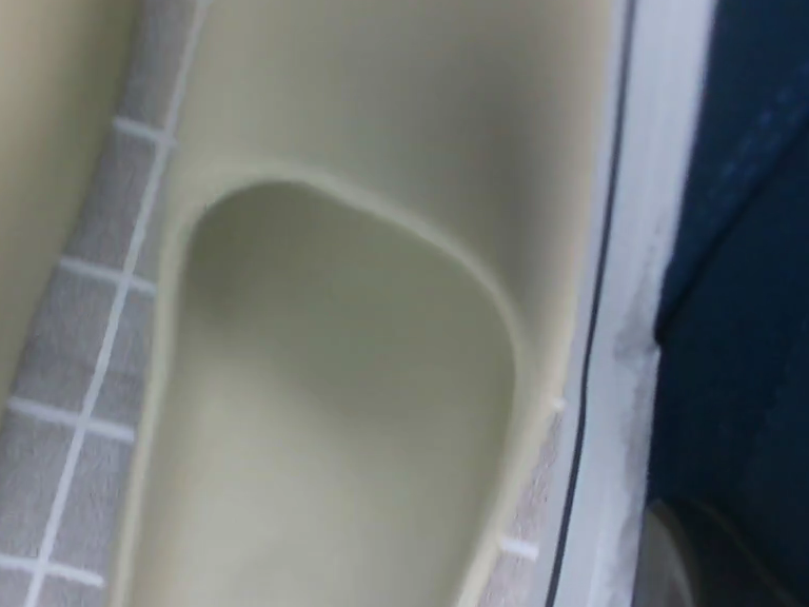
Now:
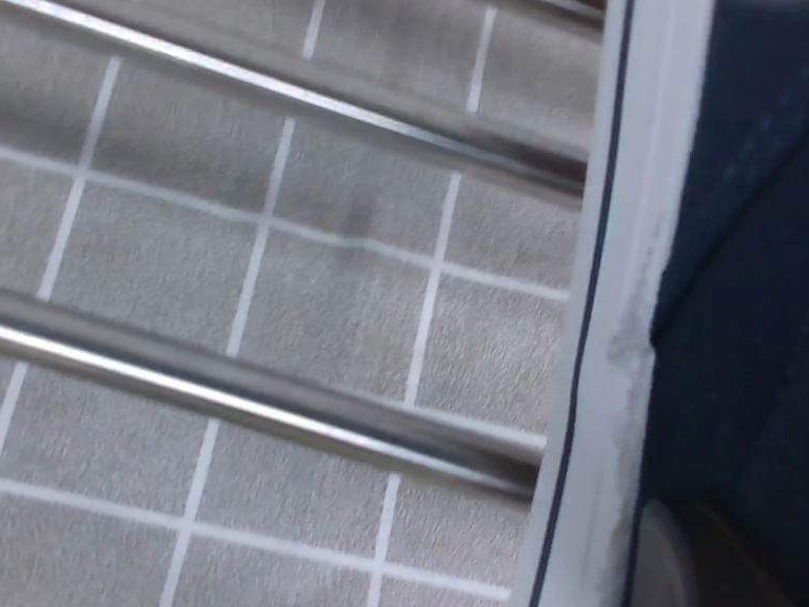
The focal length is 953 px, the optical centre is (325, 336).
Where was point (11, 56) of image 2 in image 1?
out of view
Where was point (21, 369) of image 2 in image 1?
out of view
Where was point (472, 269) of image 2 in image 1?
out of view
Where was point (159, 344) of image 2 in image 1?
out of view
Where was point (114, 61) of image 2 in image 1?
out of view
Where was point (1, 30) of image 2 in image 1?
out of view
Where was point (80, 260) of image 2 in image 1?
out of view
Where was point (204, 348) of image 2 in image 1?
out of view
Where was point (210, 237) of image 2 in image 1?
out of view
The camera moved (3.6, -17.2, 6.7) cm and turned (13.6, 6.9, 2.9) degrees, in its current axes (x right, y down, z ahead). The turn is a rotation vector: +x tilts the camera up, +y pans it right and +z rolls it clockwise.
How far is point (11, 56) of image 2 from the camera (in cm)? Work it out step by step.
Same point in image 1: out of view, so can't triangulate
Estimated depth ~ 26.0 cm
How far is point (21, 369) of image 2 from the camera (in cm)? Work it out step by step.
Same point in image 1: out of view, so can't triangulate
Estimated depth ~ 24.1 cm
